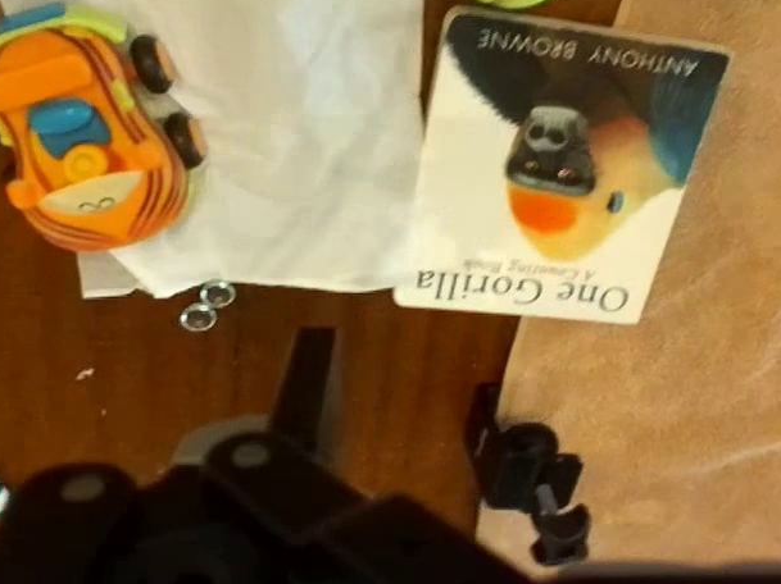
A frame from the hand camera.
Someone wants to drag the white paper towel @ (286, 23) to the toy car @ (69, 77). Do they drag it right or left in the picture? Left.
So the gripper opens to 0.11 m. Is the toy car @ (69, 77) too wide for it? No.
